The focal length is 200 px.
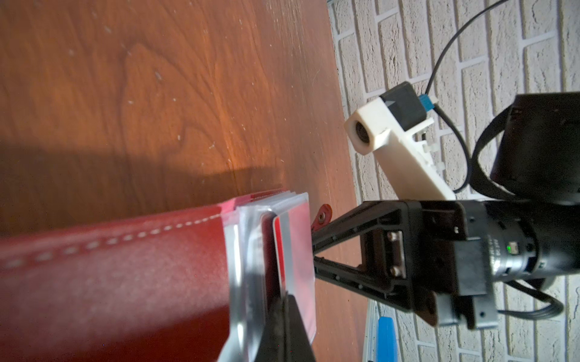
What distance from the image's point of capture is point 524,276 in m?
0.14

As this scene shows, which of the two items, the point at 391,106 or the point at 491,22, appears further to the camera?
the point at 491,22

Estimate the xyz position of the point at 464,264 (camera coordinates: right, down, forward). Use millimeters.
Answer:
(97, 38, 110)

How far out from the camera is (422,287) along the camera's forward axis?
0.12 meters

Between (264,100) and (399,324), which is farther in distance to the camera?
(399,324)

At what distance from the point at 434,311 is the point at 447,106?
493 millimetres

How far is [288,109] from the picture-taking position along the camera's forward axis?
0.19 metres

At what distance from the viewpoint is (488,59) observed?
0.41 meters

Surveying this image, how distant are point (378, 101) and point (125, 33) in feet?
0.47

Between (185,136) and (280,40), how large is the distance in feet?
0.53

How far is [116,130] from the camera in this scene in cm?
6.6

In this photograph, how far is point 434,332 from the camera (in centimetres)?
55.8

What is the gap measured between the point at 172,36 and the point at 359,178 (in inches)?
21.10

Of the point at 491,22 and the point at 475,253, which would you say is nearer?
the point at 475,253

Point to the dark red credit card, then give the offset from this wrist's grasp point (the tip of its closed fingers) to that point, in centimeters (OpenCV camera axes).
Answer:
(278, 241), offset (-0.2, -2.7, 0.2)

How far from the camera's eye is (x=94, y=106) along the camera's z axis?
0.202ft

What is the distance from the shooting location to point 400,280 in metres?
0.13

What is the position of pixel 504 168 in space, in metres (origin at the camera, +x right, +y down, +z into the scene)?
(0.159, -0.014, 0.147)
